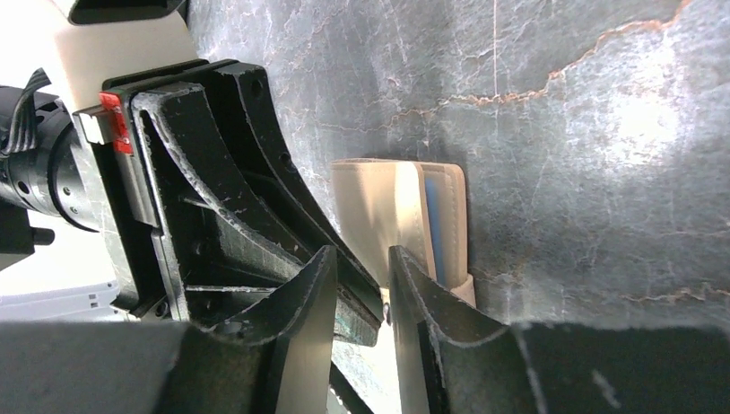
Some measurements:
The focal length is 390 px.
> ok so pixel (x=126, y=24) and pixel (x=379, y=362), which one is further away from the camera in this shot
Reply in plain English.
Pixel (x=379, y=362) is the more distant one.
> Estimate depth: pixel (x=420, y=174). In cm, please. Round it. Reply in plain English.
I'd estimate 13 centimetres.
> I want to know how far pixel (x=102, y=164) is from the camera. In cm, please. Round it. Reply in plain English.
Roughly 13 centimetres from the viewpoint.
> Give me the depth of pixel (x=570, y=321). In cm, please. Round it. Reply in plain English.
It's roughly 11 centimetres from the lens.
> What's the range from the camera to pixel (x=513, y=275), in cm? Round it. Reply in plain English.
It's 13 centimetres away.
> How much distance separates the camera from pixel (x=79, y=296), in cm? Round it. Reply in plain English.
That's 45 centimetres.
